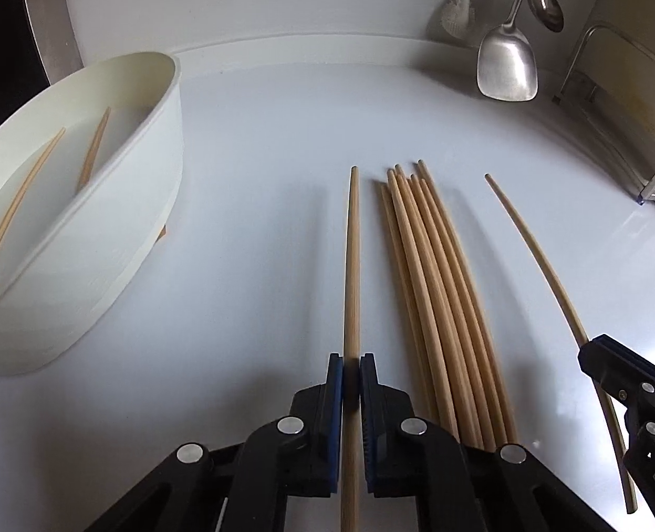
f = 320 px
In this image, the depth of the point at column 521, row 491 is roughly 0.05 m.
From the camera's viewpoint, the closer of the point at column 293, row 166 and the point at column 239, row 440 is the point at column 239, row 440.
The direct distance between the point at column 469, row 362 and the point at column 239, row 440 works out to 0.12 m.
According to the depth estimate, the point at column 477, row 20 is 0.28 m from the camera.
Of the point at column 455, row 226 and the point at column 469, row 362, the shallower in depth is the point at column 469, row 362.
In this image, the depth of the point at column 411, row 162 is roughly 0.24 m.
